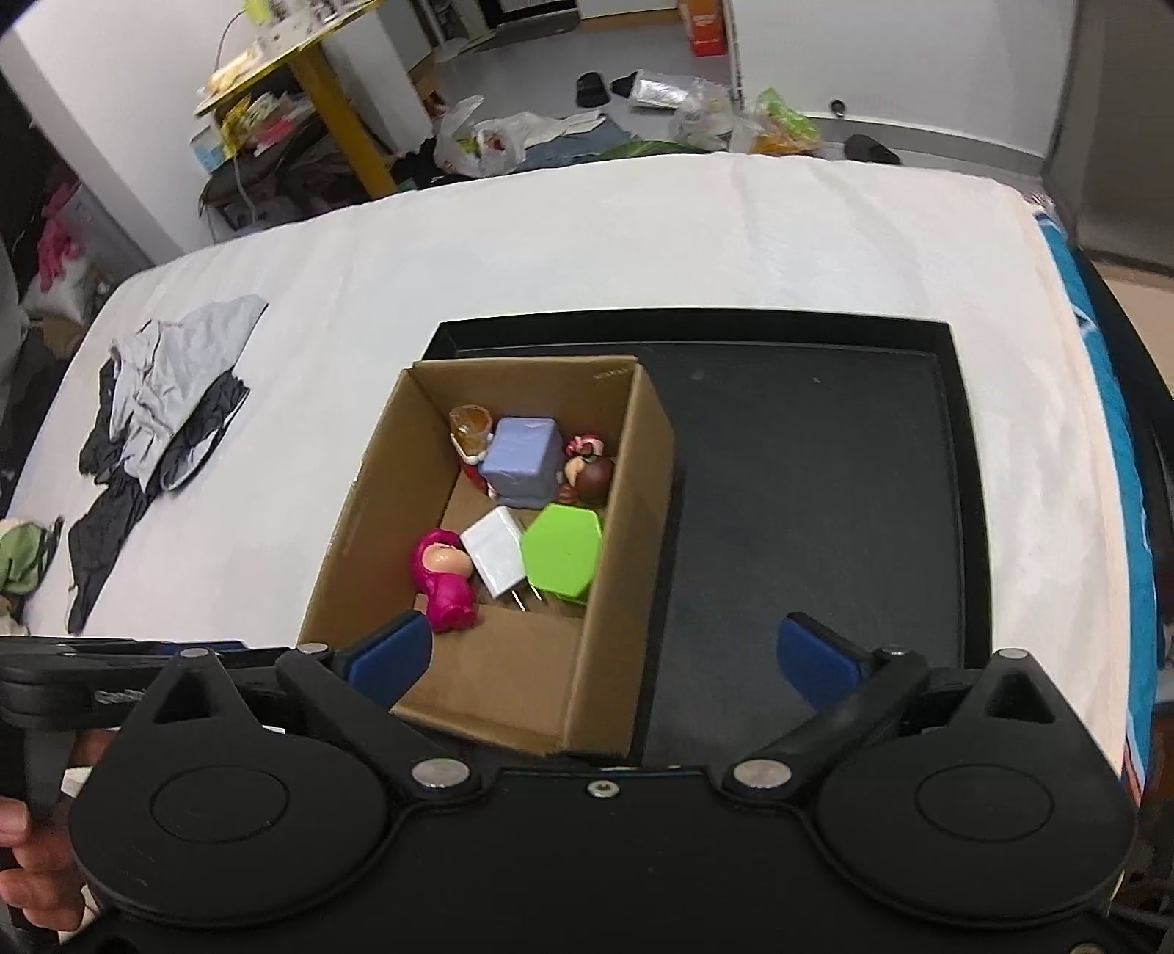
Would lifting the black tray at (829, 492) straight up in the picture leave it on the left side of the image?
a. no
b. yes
a.
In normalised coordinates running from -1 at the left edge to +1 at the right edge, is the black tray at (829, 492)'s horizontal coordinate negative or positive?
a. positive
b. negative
a.
